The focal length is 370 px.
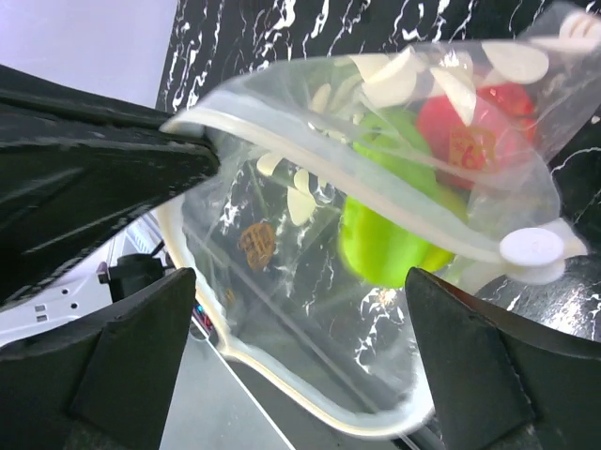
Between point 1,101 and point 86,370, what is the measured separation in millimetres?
66

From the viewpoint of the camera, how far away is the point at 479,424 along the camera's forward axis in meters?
0.088

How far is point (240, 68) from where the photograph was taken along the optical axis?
470 millimetres

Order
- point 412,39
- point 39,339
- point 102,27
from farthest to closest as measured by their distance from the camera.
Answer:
point 102,27
point 412,39
point 39,339

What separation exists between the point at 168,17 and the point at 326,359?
0.553 m

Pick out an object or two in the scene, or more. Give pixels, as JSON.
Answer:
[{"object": "apple", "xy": [385, 246]}, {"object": "red fruit", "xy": [464, 128]}, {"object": "white slider", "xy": [531, 254]}, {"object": "pale zipper strip", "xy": [322, 161]}]

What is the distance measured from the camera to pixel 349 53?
36.7 cm

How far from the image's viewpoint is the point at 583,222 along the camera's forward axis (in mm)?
254

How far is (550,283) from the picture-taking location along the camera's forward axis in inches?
10.62

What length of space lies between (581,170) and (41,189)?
30.7 cm

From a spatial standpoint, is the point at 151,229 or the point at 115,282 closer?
the point at 115,282

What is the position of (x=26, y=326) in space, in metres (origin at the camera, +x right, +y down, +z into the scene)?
(-0.275, 0.097, 0.360)

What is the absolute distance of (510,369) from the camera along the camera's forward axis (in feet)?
0.245

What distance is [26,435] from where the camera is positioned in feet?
0.203

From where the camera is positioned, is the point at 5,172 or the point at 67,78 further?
the point at 67,78

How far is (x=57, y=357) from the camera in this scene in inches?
2.59

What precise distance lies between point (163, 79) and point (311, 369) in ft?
1.630

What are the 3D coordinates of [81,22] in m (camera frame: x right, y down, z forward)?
(-0.319, -0.295, 0.519)
